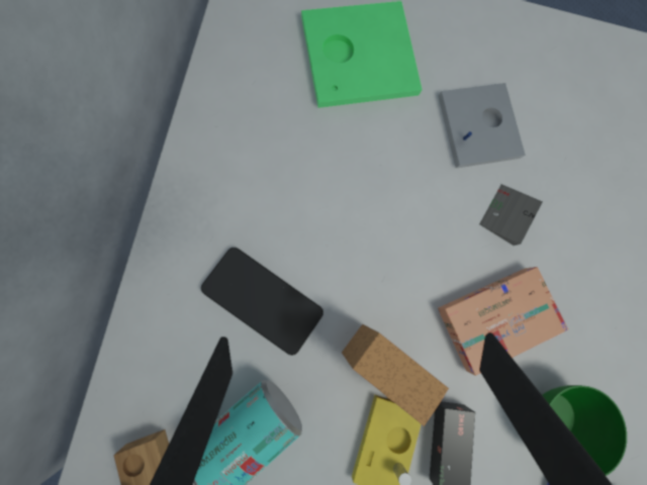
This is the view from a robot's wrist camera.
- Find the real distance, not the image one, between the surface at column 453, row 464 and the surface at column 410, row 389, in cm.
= 14.1
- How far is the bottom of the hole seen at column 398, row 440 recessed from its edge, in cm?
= 1.1
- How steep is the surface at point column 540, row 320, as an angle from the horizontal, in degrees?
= 0
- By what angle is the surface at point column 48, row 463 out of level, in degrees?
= 90
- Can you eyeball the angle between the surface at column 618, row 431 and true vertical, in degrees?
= 13
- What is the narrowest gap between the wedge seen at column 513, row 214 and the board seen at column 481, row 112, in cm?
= 3.3
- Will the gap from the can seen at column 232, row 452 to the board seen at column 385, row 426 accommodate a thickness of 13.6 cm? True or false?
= False
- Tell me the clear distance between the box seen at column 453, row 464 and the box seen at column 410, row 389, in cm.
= 4.3
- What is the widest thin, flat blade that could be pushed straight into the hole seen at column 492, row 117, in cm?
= 3.2
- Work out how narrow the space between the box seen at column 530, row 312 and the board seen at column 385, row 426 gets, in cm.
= 7.9
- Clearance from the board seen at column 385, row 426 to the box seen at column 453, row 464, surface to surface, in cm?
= 1.9
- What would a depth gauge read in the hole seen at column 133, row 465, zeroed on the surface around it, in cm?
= 0.7
